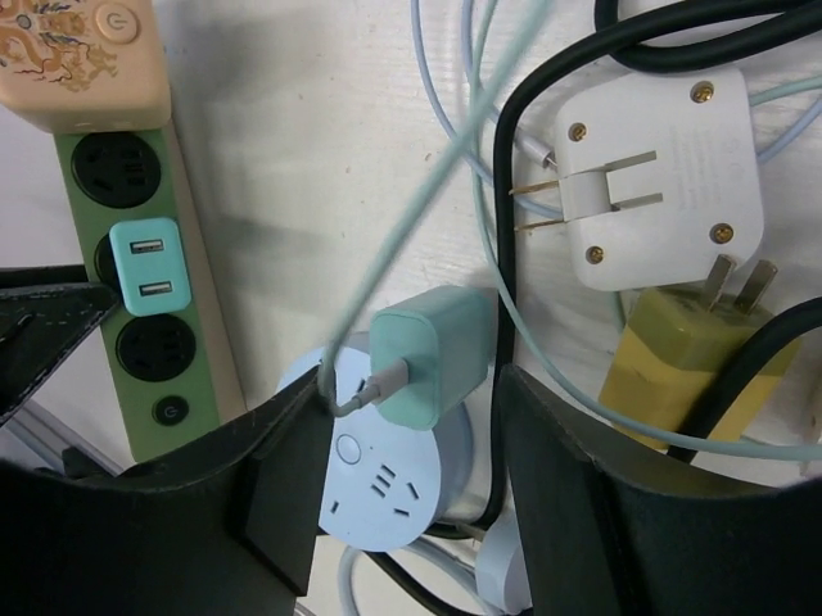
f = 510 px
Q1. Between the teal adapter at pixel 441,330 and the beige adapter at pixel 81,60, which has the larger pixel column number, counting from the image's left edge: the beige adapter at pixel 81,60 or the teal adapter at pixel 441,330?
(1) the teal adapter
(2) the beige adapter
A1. 1

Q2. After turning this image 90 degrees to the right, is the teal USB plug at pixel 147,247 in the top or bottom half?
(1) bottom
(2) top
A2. 2

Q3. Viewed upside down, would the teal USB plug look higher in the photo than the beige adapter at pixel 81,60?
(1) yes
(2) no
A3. 1

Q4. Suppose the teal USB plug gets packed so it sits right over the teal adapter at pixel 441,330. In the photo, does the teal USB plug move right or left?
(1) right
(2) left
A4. 1

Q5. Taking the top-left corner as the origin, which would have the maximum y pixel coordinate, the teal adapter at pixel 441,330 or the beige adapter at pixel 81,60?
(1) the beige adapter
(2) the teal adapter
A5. 2

